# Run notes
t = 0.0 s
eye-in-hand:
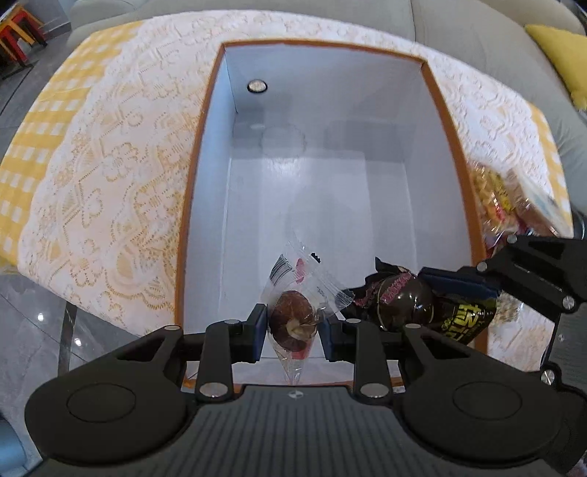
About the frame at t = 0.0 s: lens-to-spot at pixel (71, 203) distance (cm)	28.2
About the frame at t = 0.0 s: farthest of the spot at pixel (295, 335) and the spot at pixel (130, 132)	spot at pixel (130, 132)
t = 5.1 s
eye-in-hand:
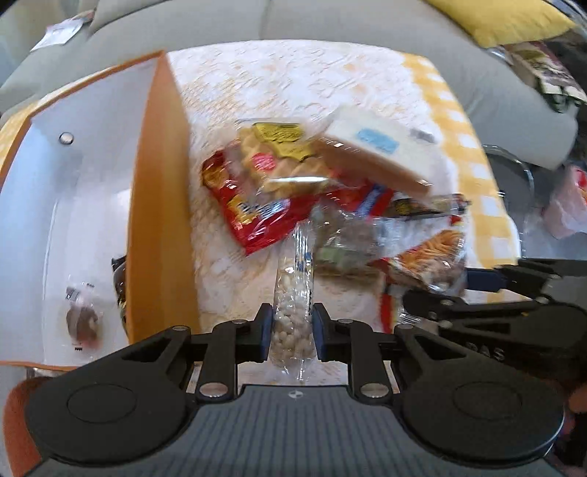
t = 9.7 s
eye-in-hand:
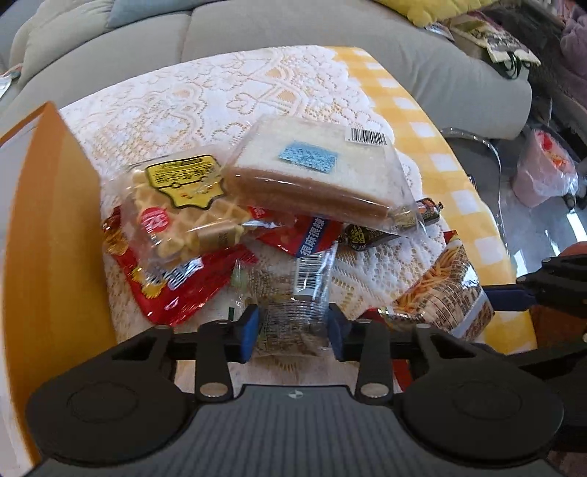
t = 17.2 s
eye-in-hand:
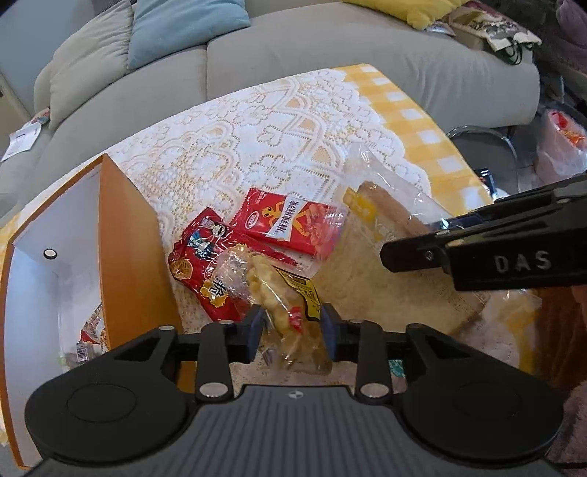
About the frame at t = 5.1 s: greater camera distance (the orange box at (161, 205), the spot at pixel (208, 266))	spot at pixel (208, 266)
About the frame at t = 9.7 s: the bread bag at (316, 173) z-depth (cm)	17.8
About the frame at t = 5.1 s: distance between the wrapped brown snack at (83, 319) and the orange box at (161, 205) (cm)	13.7
